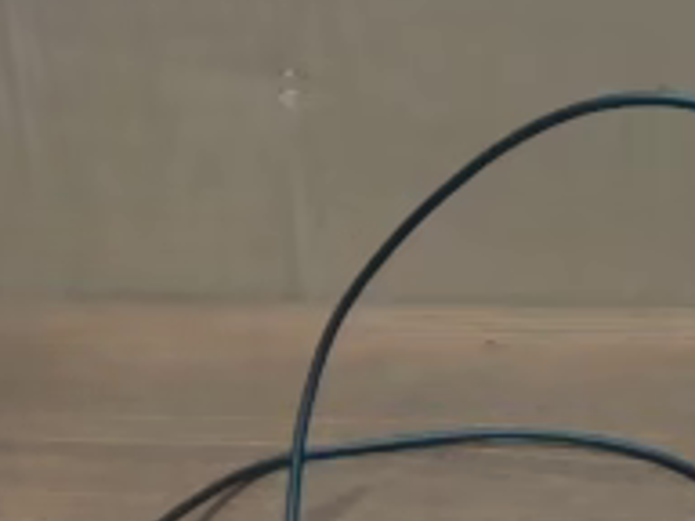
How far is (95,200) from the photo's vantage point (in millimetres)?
668

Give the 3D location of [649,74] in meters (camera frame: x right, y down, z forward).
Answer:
(0.150, -0.092, 0.574)

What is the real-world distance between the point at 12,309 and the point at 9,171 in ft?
0.247

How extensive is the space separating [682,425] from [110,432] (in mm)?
253

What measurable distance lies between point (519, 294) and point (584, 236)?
0.049 metres

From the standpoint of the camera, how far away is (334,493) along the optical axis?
470mm

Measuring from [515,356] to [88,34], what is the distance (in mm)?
275

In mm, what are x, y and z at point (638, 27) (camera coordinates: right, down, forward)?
(143, -113, 567)

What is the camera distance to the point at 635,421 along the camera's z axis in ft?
1.647

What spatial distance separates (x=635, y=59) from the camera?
57.3 cm

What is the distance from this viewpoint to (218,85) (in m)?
0.628

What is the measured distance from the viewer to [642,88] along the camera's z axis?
57.7 centimetres

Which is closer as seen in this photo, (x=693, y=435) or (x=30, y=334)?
(x=693, y=435)

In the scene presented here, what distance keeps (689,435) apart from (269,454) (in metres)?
0.180

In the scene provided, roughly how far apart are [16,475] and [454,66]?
0.282 m

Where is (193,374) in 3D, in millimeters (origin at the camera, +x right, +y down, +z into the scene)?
(-72, 56, 581)

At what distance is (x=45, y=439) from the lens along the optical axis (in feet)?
1.749

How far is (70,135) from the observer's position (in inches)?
25.91

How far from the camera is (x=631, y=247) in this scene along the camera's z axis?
608 millimetres
